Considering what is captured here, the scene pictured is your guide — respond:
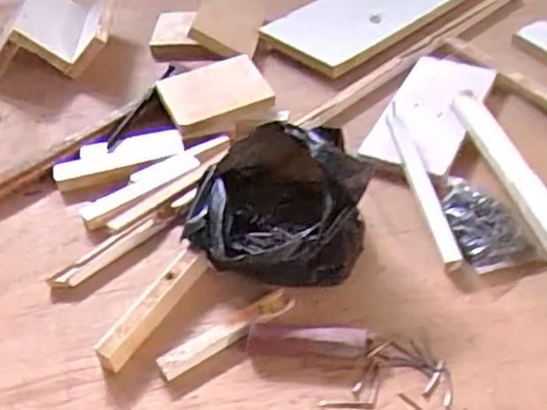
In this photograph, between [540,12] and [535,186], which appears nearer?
[535,186]

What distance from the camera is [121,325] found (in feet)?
1.873

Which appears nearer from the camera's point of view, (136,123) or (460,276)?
(460,276)

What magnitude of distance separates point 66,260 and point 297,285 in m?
0.236

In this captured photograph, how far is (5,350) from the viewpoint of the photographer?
0.590 metres

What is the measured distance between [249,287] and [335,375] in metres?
0.118

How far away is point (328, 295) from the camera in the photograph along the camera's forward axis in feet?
1.994

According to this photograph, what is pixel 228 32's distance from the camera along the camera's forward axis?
0.951m

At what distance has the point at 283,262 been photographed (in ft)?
1.971

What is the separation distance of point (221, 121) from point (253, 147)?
8.9 centimetres

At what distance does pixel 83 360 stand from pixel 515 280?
397 mm

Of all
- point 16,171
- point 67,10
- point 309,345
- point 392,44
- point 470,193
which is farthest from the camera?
point 67,10

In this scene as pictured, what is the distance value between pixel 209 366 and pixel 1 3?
2.267 feet

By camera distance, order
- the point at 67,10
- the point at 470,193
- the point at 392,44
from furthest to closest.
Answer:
the point at 67,10 > the point at 392,44 > the point at 470,193

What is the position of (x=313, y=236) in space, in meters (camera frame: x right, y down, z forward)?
(0.037, 0.029, 0.591)

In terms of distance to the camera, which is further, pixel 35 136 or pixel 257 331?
pixel 35 136

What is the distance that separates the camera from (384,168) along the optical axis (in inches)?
27.57

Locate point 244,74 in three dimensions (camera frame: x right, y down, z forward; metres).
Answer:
(-0.034, -0.156, 0.778)

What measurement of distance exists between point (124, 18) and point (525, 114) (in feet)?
1.830

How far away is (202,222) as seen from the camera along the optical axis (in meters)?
0.627

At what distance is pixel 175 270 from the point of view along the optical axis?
0.611 metres

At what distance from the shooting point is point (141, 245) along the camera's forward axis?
0.664 metres

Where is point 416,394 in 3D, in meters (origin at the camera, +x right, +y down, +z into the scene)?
(0.118, 0.156, 0.537)
